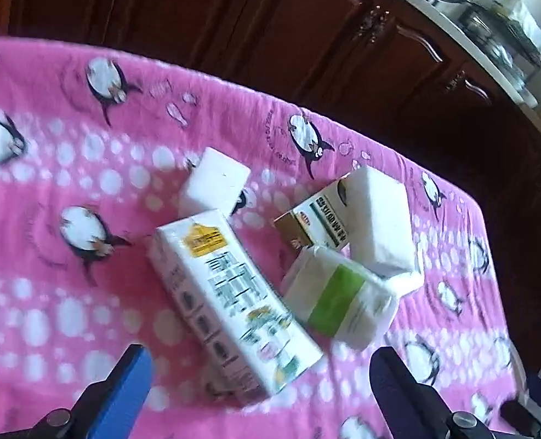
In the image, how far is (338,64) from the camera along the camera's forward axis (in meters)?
1.124

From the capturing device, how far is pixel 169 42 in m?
1.005

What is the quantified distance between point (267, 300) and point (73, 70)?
25.1 centimetres

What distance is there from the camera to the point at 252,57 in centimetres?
108.9

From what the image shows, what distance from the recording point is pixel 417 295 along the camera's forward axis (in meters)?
0.337

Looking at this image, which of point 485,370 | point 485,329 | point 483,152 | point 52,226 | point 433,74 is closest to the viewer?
point 52,226

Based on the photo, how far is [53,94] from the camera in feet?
0.765

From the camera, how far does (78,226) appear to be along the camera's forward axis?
207 mm

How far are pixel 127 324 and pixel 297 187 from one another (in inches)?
8.01

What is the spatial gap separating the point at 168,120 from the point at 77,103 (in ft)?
0.272

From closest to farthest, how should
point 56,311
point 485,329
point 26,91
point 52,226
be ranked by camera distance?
point 56,311 → point 52,226 → point 26,91 → point 485,329

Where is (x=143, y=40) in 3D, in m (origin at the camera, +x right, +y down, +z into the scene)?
(-0.418, -0.627, 0.978)

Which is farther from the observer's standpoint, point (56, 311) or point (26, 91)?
point (26, 91)

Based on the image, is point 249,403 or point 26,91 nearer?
point 249,403

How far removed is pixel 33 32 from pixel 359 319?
1.314 meters

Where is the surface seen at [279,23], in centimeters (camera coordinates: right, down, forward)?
(3.5, -65.7, 98.7)

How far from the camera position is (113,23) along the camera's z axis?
90.3 centimetres

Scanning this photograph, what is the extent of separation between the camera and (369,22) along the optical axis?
0.981 metres

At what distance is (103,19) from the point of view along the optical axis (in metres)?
0.880

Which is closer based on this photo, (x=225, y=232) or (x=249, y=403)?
(x=249, y=403)

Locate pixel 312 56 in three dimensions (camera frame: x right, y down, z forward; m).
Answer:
(0.148, -0.583, 1.092)

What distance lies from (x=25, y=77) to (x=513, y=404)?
1.411 ft

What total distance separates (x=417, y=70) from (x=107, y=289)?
1311 mm
